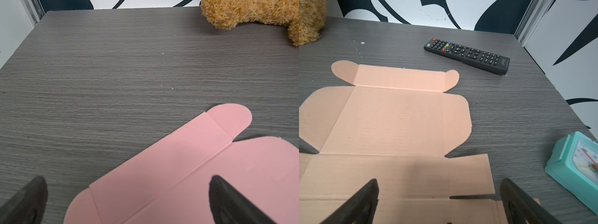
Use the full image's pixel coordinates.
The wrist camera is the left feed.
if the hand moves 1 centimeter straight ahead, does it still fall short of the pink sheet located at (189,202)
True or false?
True.

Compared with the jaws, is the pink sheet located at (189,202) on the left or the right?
Right.

